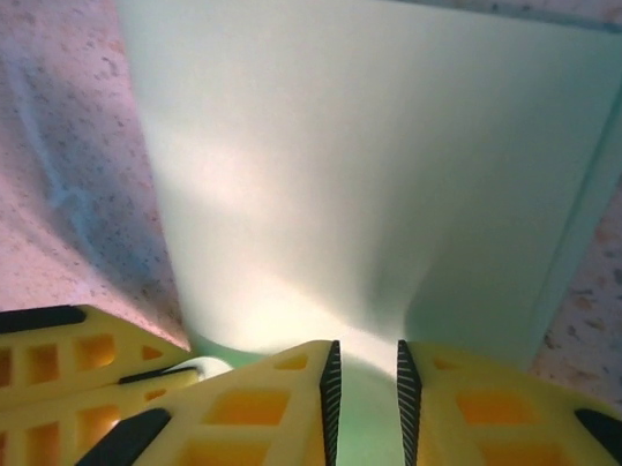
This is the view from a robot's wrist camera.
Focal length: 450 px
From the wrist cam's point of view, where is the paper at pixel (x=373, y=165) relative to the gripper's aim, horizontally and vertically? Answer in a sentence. Go 0.0 cm to the right and 4.3 cm up.
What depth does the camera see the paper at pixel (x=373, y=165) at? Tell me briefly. 7.4 cm or so.
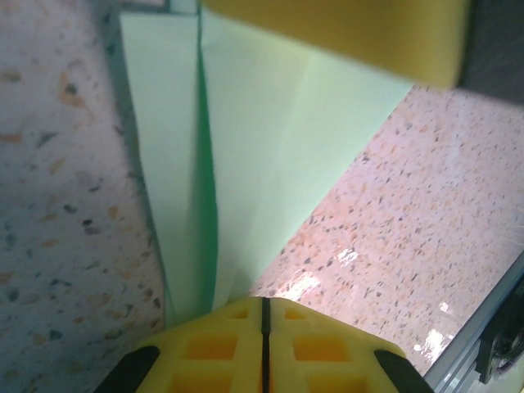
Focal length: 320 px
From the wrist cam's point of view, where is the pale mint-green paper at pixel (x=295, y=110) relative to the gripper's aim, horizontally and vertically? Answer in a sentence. Go 0.8 cm to the right and 5.4 cm up.
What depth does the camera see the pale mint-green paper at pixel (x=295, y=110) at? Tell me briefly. 8.7 cm or so.
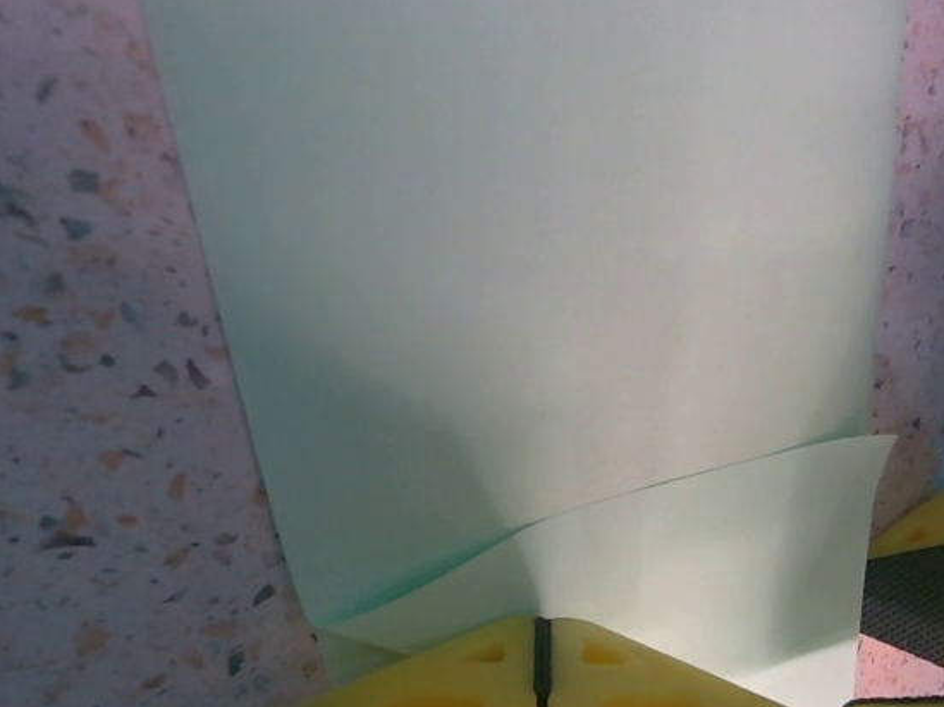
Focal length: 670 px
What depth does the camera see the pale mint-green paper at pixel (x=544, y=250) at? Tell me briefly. 8.0 cm or so.
